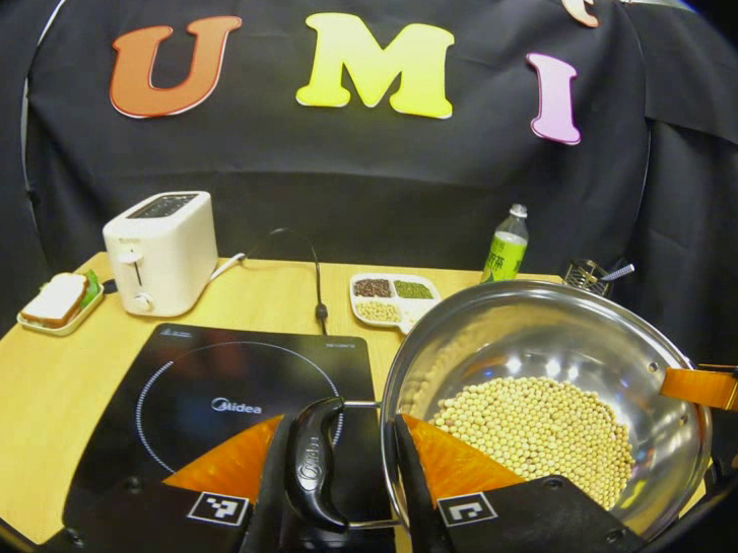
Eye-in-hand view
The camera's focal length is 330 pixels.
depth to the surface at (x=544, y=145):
26.7 inches
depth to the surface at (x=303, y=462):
4.0 inches
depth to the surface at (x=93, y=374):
10.9 inches
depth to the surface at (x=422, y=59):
22.3 inches
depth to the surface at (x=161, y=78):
18.5 inches
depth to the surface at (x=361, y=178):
26.9 inches
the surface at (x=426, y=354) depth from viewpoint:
8.1 inches
